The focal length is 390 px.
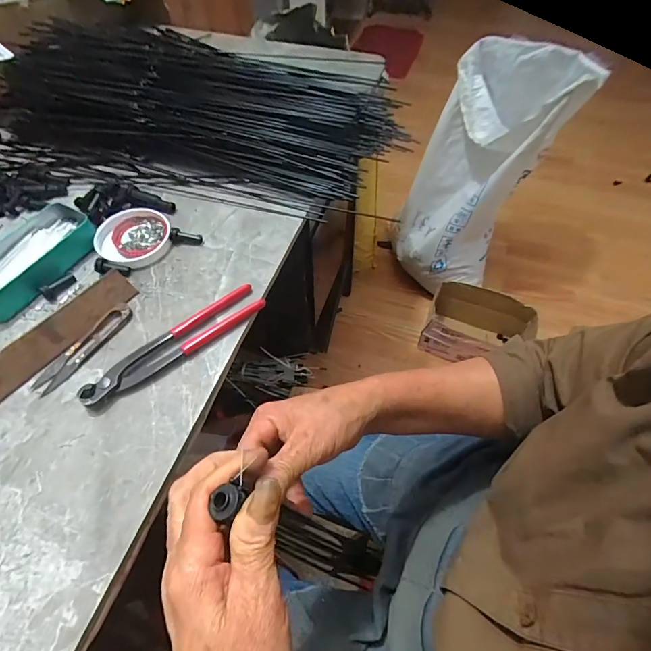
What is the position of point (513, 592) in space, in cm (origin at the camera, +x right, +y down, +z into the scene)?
(12.0, 17.0, 24.9)

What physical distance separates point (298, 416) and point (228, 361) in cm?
15.1

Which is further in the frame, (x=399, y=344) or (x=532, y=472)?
(x=399, y=344)

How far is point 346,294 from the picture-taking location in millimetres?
1485

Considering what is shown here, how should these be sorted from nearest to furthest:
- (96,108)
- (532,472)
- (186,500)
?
(186,500) → (532,472) → (96,108)

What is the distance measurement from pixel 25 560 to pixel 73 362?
0.177 metres

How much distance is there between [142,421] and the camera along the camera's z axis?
37.3 cm

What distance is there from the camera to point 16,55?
0.635 m

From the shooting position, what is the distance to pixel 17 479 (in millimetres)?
346

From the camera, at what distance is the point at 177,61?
0.599 meters

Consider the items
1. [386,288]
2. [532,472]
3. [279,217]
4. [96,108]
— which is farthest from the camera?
[386,288]

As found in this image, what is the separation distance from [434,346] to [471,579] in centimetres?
106.7

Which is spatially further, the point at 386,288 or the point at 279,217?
the point at 386,288

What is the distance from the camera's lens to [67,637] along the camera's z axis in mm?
285

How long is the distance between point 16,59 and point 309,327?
30.26 inches

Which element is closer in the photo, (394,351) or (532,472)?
(532,472)

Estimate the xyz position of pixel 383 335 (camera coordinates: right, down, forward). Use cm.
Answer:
(20.2, 3.7, 137.0)

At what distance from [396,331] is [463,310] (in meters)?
0.237

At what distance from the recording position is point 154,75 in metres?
0.581

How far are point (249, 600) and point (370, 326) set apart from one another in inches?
48.50

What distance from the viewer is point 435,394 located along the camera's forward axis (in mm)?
334

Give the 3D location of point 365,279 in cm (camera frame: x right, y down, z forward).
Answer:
(15.6, -17.9, 153.9)

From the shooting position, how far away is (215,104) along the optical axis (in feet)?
1.878
